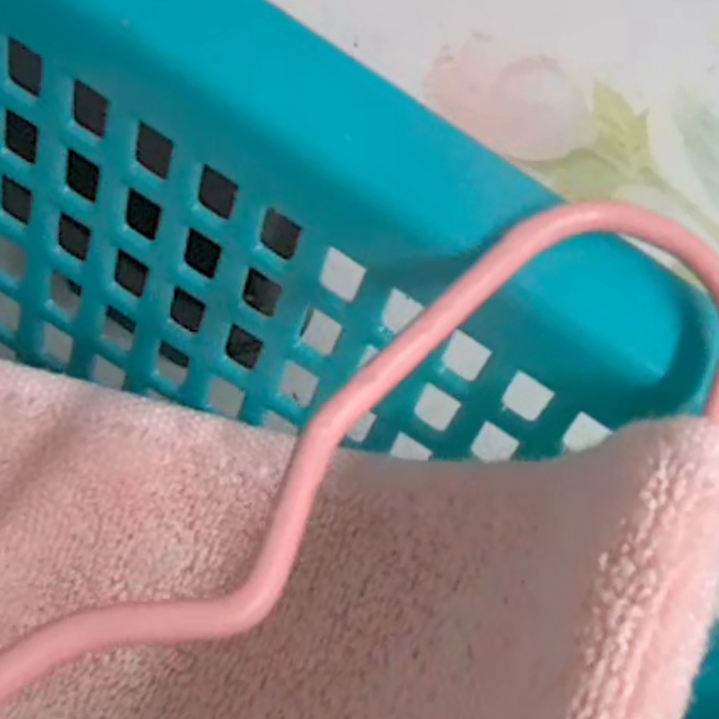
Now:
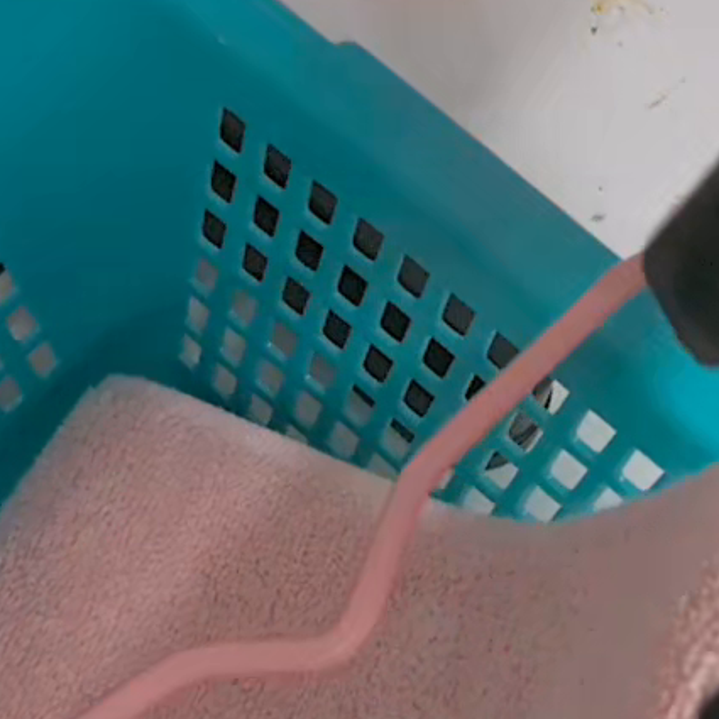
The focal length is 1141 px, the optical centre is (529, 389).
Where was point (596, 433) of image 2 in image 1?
[352, 288]
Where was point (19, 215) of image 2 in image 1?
out of view
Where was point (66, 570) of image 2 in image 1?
out of view
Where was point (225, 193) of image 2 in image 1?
out of view
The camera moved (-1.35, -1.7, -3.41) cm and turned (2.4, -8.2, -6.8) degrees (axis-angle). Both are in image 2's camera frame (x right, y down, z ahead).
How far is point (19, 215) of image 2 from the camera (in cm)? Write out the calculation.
In image 1: out of view, so can't triangulate
Depth ≈ 22.2 cm
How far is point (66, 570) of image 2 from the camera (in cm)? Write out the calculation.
In image 1: out of view, so can't triangulate
Depth ≈ 22.2 cm
